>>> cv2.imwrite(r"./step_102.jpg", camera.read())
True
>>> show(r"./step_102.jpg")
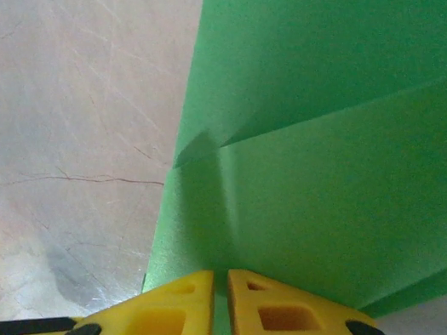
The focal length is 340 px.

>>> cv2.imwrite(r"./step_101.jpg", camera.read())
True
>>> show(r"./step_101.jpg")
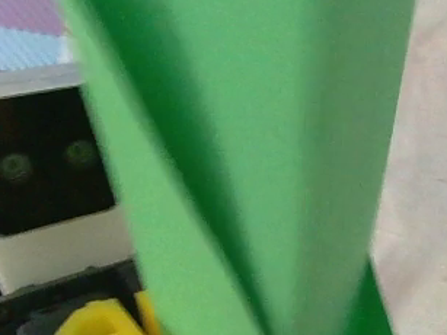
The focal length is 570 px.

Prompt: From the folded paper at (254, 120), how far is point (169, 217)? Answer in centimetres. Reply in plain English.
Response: A string stretched from the folded paper at (254, 120) to point (169, 217) would measure 3.4 cm.

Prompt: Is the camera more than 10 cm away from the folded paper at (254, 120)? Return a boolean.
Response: false

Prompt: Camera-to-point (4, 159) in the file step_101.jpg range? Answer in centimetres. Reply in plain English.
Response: The z-distance from the camera to point (4, 159) in the file step_101.jpg is 16.3 cm.

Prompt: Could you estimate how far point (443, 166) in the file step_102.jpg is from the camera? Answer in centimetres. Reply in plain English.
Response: From where the picture was taken, point (443, 166) in the file step_102.jpg is about 5.4 cm away.

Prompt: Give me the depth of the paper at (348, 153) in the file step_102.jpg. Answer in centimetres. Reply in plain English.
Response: The photo places the paper at (348, 153) in the file step_102.jpg at a depth of 6.1 cm.

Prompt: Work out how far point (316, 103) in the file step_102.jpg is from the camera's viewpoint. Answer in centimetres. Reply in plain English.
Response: Point (316, 103) in the file step_102.jpg sits 6.2 cm from the camera.

